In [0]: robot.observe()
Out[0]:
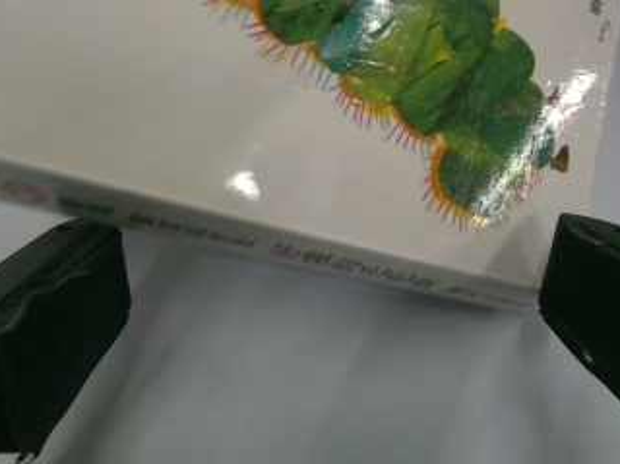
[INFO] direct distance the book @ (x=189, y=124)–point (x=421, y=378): 7.8 centimetres
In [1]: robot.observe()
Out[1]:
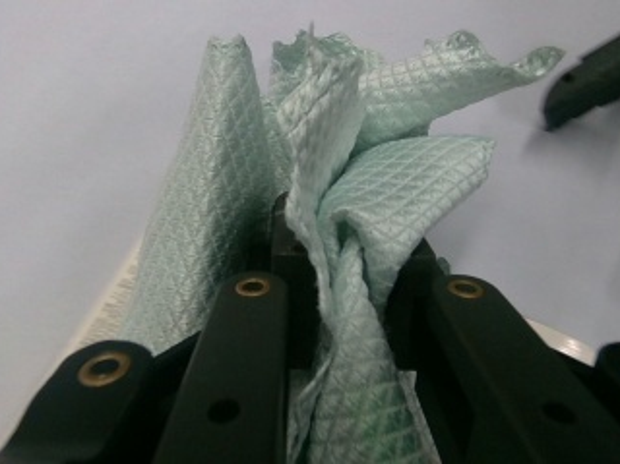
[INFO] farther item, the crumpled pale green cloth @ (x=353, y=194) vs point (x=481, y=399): the crumpled pale green cloth @ (x=353, y=194)
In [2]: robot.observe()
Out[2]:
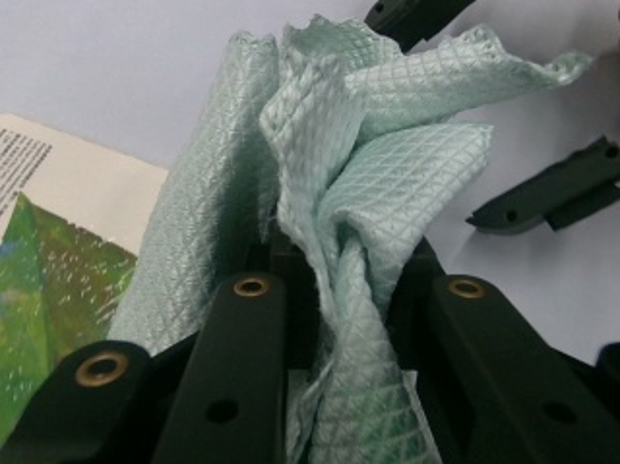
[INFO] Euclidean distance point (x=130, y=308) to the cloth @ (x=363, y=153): 6.2 centimetres
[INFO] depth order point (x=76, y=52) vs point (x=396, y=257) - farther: point (x=76, y=52)
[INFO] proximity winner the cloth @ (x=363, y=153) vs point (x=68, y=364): point (x=68, y=364)
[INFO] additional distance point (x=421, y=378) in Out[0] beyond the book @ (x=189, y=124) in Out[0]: 3.2 centimetres
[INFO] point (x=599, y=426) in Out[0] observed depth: 10.2 centimetres
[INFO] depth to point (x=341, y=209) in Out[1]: 8.3 centimetres
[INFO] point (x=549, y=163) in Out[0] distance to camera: 8.6 centimetres
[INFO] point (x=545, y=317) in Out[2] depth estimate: 12.6 centimetres
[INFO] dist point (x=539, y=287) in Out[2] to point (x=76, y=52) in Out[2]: 17.3 centimetres
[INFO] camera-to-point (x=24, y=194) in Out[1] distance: 12.7 centimetres
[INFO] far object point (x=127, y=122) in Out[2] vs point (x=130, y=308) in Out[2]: point (x=127, y=122) in Out[2]
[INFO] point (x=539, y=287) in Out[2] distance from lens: 13.0 centimetres
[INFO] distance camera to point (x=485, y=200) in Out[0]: 8.3 centimetres
